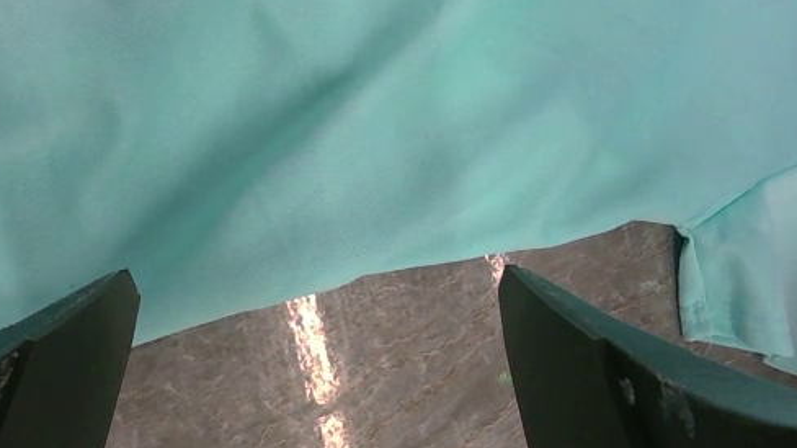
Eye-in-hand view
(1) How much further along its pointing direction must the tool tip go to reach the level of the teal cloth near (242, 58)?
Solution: About 92 millimeters.
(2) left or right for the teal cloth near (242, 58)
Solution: Left, as far as I can tell.
